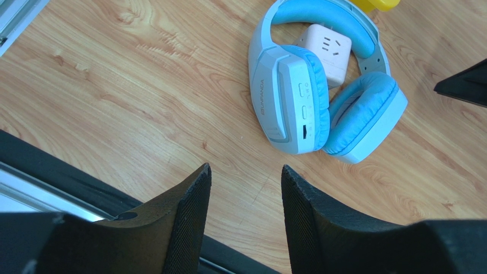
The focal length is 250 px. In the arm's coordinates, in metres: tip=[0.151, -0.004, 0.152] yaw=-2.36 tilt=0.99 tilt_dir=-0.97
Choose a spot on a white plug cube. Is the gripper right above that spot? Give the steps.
White plug cube: pixel (325, 48)
Going straight down, the gripper lands at: (212, 166)
Error right in the image ≈ 0.115 m
Error up in the image ≈ 0.133 m
Image right, in the arm's axes = (cos(yaw), sin(yaw)) = (cos(-2.36), sin(-2.36)) = (-0.710, -0.704)
Image up, in the arm's axes = (-sin(yaw), cos(yaw)) = (0.704, -0.710)
Move = error right · image right + error up · image up = 0.115 · (-0.710, -0.704) + 0.133 · (0.704, -0.710) = (0.012, -0.175) m
Target = tip + move = (0.151, -0.004) + (0.012, -0.175) = (0.163, -0.179) m
Distance to move = √(0.012² + (-0.175)²) = 0.175 m
Lined up (within 0.02 m)? 0.175 ≥ 0.02, so no
